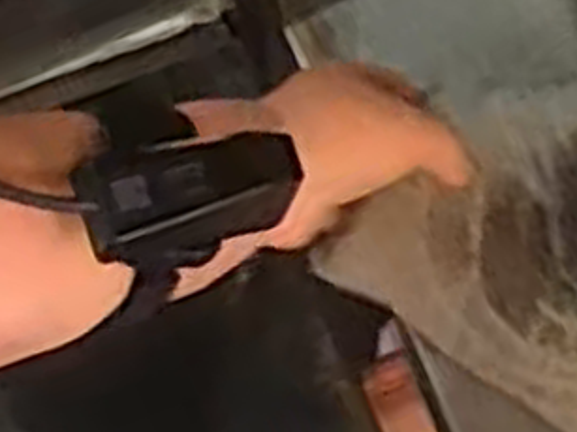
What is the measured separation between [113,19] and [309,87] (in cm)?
17.5

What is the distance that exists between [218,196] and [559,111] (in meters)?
0.23

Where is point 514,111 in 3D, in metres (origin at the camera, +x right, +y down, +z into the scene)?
(0.100, -0.046, 0.644)

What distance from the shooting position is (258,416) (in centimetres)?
136.6

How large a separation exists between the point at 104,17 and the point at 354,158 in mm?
203

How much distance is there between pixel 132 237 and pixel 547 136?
248 mm

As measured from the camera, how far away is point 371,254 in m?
0.62

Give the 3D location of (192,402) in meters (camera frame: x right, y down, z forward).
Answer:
(-0.091, 0.178, 1.370)

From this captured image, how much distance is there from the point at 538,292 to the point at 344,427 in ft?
2.49

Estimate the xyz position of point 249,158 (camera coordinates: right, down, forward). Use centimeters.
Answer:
(-1.3, -1.9, 46.5)

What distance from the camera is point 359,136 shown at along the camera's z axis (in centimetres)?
57.3

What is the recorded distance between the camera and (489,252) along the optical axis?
617 mm

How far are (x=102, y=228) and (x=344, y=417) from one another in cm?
93.7

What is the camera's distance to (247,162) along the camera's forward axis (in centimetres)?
46.4

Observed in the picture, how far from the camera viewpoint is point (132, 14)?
2.347 ft

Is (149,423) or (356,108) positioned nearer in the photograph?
(356,108)

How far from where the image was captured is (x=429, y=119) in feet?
1.98

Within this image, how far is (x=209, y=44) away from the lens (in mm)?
722

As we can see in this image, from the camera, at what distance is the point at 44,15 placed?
71.5 cm
